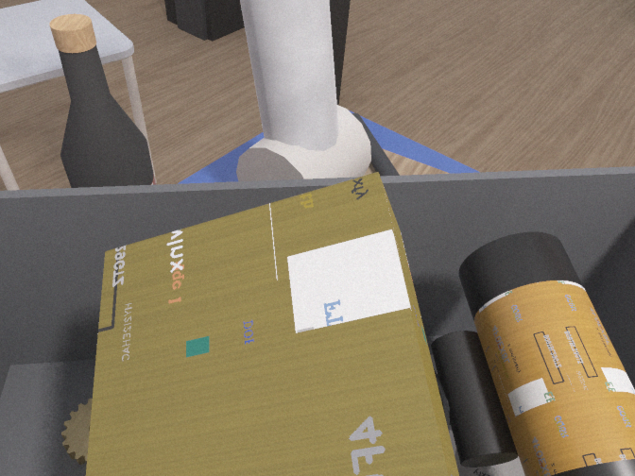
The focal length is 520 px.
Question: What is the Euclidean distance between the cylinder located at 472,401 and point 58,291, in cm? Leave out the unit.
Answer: 34.3

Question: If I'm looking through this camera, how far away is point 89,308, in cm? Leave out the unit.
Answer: 46.1

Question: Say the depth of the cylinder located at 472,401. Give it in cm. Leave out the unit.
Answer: 35.3

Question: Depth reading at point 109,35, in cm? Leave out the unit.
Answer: 136.5

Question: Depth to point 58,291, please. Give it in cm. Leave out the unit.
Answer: 43.9

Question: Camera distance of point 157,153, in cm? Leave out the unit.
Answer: 176.7

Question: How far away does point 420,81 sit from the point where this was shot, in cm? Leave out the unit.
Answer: 222.3

